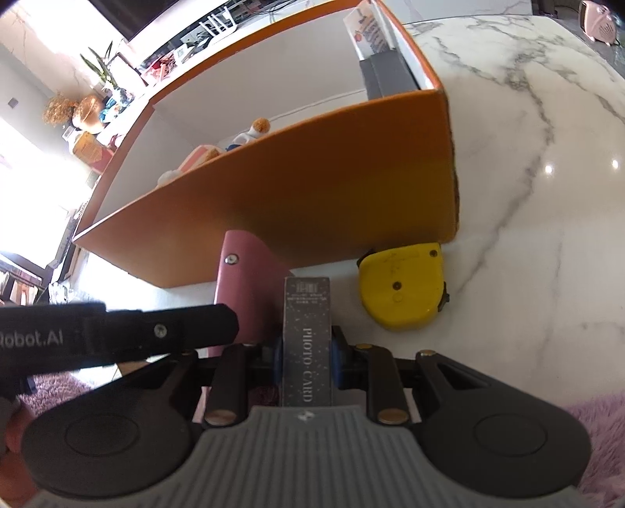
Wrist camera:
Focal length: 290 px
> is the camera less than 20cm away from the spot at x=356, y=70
no
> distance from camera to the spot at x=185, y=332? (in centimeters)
10.8cm
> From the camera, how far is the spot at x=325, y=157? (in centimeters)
12.3cm
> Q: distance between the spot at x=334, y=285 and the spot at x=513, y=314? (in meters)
0.123m
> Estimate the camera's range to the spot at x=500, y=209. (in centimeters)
17.2cm
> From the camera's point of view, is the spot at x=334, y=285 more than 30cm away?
no
